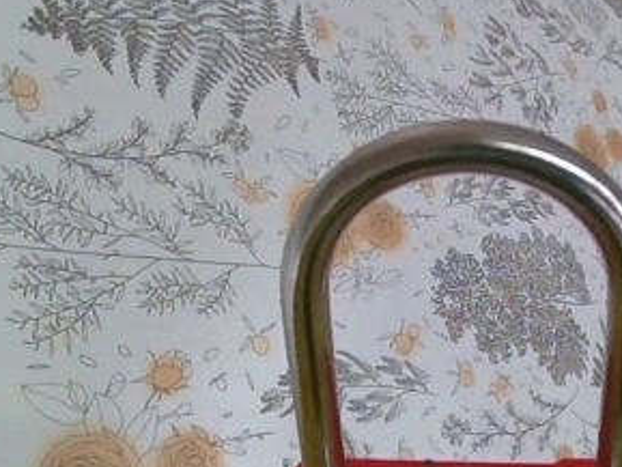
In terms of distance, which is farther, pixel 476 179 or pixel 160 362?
pixel 476 179

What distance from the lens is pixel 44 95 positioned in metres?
0.38

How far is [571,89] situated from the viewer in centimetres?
63.8

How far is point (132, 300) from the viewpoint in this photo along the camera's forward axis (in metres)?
0.37

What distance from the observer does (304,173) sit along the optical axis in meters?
0.45

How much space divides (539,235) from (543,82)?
0.13 meters

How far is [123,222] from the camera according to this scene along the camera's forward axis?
38.3 cm

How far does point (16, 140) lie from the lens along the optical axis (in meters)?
0.37

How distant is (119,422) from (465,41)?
1.163 ft

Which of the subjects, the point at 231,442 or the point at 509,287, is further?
the point at 509,287

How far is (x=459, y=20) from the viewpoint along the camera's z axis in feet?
1.90

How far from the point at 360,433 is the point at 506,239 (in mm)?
182

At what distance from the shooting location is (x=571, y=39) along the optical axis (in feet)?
2.17

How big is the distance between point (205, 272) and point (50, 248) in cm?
6.8

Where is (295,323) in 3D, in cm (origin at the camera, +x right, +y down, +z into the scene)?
(-0.1, 0.8, 7.3)

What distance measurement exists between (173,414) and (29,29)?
17.6cm

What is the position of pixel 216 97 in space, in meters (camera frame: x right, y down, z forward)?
(-0.045, -0.067, 0.434)

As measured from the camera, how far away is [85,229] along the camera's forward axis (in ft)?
1.22

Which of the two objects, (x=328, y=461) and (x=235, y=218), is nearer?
(x=328, y=461)

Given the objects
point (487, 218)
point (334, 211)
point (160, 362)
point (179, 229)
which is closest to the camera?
point (334, 211)

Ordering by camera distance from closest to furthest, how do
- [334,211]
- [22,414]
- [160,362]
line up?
[334,211], [22,414], [160,362]

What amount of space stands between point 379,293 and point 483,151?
396 millimetres

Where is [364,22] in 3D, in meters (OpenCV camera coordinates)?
(0.034, -0.129, 0.518)
